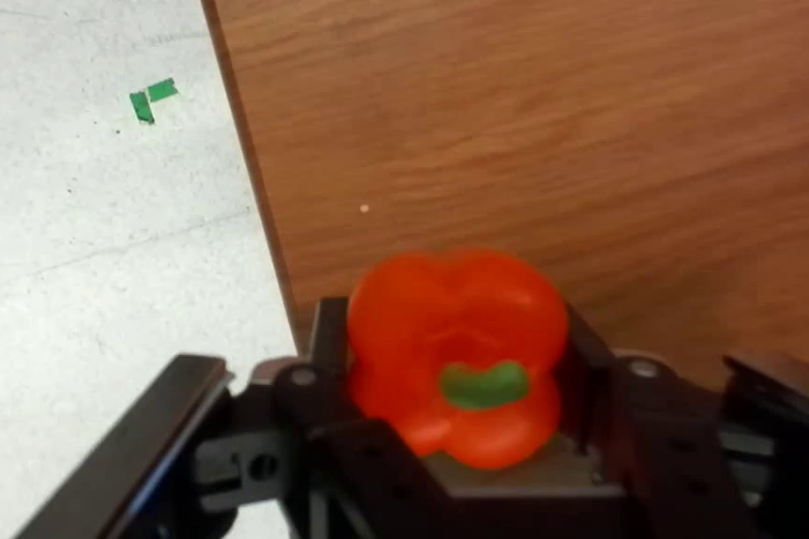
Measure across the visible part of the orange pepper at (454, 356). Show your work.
Real size ≈ 4.1 cm
Endpoints: (351, 346), (555, 366)
Size in the image = √((555 − 351)² + (366 − 346)²) = 205 px
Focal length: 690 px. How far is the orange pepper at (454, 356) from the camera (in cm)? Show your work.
Distance from the camera = focal length × real size / size in the image = 690 × 4.1 / 205 = 13.8 cm
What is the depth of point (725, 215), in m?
0.22
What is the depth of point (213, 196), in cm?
102.6
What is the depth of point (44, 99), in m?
1.02
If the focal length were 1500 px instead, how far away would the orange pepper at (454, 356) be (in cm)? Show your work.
Distance from the camera = focal length × real size / size in the image = 1500 × 4.1 / 205 = 30.0 cm
